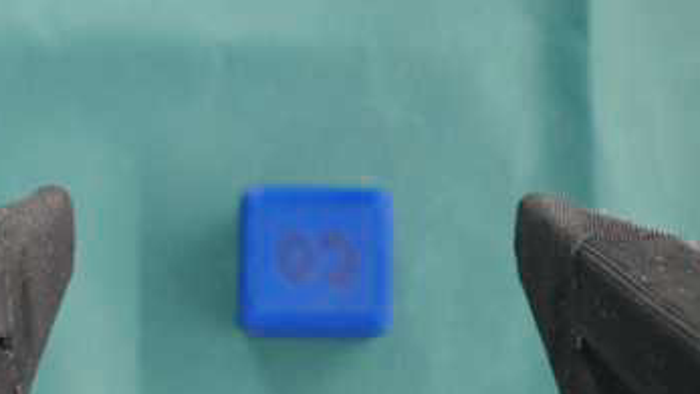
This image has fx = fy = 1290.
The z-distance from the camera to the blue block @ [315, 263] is 32.3 cm.
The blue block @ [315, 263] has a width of 3.8 cm.
